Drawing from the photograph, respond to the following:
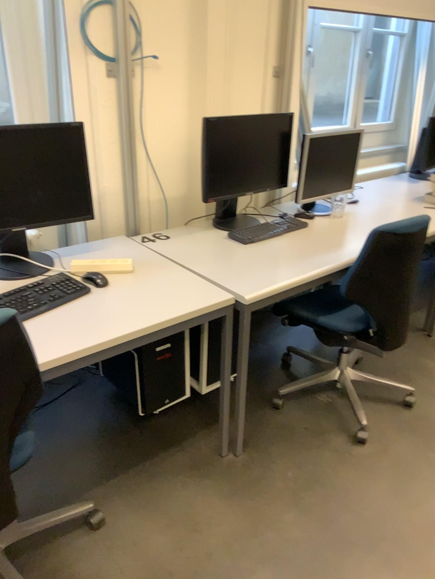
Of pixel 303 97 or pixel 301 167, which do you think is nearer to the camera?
pixel 301 167

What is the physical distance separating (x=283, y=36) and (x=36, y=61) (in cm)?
126

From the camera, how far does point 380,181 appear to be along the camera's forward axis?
11.6ft

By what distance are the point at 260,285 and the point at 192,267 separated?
0.30 meters

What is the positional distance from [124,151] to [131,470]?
1350mm

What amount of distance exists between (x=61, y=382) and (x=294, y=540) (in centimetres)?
132

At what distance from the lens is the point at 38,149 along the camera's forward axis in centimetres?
169

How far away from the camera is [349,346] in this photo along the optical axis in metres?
2.22

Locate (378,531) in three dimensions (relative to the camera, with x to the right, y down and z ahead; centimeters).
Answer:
(56, 86, 166)

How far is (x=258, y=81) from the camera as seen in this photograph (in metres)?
2.54

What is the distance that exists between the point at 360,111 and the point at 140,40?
96.8 inches

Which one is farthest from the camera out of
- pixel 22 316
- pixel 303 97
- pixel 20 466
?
pixel 303 97

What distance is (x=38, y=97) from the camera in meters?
2.44

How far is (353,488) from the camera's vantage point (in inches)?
71.7

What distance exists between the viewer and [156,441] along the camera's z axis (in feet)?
6.67

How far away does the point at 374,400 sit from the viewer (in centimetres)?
234

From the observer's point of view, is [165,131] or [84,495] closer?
[84,495]

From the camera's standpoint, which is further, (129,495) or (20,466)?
(129,495)

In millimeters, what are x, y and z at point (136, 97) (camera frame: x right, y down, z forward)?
(-355, -820, 2111)

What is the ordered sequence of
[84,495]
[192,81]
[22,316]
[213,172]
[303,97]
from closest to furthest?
[22,316] → [84,495] → [213,172] → [192,81] → [303,97]

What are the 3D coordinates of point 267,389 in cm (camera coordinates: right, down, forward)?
(25, 52, 235)

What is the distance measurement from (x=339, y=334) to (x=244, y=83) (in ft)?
4.47

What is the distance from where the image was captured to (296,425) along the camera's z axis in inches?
84.4
